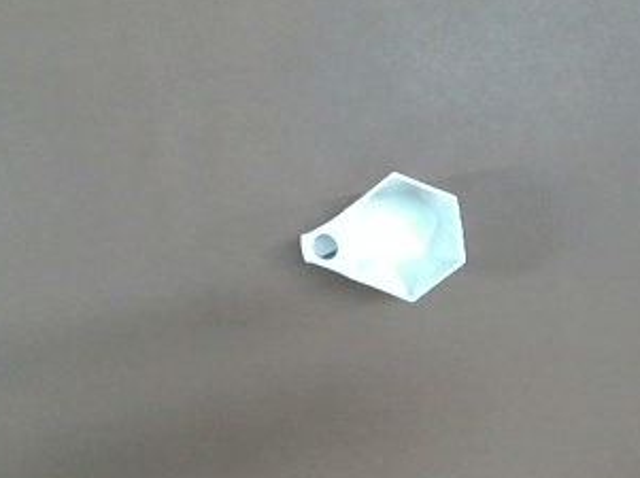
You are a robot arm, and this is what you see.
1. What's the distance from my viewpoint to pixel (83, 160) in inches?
Approximately 26.0 inches.
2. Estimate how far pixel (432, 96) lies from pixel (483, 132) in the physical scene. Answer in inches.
Approximately 1.9 inches.
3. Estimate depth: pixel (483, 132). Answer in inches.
Approximately 24.7 inches.
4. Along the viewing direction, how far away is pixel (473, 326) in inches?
Approximately 25.4 inches.
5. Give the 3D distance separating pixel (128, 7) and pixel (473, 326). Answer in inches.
Approximately 14.2 inches.
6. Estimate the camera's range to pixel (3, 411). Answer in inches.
Approximately 27.1 inches.
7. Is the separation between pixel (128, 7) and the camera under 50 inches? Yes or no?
Yes.
